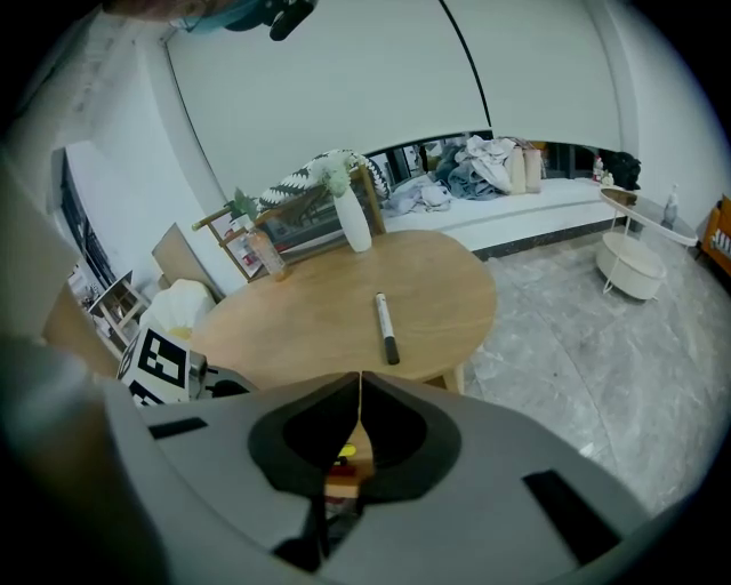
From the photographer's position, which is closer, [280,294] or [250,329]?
[250,329]

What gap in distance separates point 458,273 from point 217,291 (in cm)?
162.4

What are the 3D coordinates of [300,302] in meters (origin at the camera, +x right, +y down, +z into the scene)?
(-0.158, 0.031, 0.430)

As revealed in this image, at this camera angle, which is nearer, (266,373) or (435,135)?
(266,373)

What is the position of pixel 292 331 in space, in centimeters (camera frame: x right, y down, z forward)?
(-14.7, 8.9, 34.7)

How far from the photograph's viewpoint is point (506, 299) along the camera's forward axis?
2.321ft

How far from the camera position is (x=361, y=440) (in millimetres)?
242

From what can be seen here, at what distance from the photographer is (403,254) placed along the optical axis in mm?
440

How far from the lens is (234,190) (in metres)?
0.909

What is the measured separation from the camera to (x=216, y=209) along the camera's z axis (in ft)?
2.892

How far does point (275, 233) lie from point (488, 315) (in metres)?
1.420

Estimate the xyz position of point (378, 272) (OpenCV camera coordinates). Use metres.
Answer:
(0.039, -0.043, 0.413)

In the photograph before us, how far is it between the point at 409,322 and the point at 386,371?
0.088 m

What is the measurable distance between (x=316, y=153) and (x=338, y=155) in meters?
0.651

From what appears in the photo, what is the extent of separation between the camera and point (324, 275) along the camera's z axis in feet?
1.624

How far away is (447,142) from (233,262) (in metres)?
1.608

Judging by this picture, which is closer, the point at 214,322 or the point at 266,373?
the point at 266,373

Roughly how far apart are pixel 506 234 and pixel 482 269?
88.6 centimetres

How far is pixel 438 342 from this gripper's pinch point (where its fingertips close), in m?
0.165

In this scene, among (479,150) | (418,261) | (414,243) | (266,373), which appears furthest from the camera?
(479,150)

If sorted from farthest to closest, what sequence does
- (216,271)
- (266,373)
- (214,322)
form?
(216,271) → (214,322) → (266,373)

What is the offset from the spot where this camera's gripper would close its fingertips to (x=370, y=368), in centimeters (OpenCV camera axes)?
(1.9, 5.7, 12.3)

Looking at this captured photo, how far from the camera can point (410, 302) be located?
30.3cm

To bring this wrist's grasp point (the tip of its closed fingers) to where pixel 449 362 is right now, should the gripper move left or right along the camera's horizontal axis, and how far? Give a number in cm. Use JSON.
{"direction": "right", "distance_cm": 11.8}

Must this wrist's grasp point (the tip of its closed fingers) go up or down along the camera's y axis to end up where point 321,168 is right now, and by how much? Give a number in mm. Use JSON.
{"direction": "up", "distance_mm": 347}

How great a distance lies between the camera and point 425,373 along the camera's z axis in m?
0.199

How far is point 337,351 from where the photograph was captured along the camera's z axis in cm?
27.3
